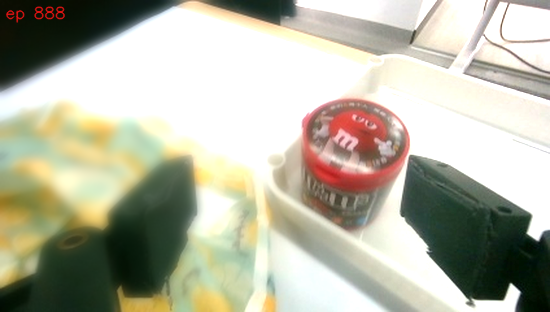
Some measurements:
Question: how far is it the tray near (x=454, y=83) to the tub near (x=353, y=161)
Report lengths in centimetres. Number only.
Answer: 18.5

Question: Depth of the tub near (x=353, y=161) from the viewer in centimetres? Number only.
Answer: 15.8

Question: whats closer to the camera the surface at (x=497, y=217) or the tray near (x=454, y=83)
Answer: surface at (x=497, y=217)

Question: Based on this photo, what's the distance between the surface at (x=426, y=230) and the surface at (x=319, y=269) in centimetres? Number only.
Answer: 13.1

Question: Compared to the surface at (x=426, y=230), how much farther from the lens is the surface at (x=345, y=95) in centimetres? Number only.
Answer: 18.5

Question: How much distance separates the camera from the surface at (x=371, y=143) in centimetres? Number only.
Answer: 16.4

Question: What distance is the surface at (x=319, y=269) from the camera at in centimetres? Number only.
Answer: 19.8

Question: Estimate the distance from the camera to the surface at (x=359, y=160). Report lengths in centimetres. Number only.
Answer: 15.8

